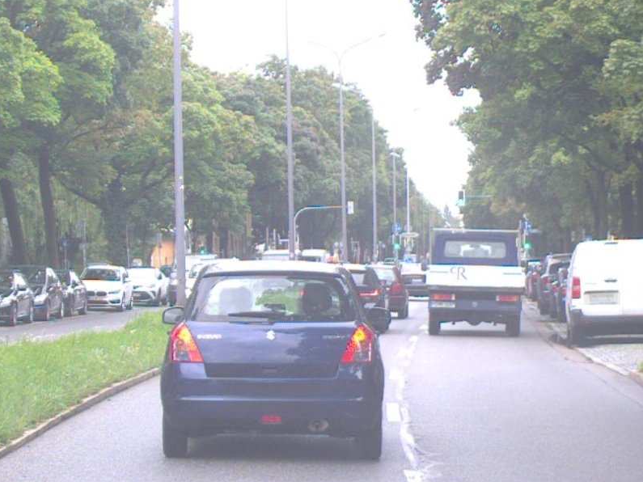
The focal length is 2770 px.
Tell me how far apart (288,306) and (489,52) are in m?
47.8

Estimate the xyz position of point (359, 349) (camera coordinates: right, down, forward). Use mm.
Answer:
(275, 774, 19903)

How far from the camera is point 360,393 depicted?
780 inches

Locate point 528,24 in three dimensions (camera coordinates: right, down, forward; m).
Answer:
(5.09, -5.27, 68.23)

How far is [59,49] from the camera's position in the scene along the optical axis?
7855 centimetres

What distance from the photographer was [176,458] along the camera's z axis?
1995cm

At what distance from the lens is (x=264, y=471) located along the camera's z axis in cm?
1940

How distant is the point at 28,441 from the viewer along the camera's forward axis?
20.7 metres

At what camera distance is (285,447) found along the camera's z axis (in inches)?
813

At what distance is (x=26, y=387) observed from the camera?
77.1 ft

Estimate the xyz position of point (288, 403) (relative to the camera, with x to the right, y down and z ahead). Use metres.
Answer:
(-0.24, 1.14, 19.67)

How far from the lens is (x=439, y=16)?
68.1 metres

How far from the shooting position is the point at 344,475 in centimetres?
1865

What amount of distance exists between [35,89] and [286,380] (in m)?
59.0
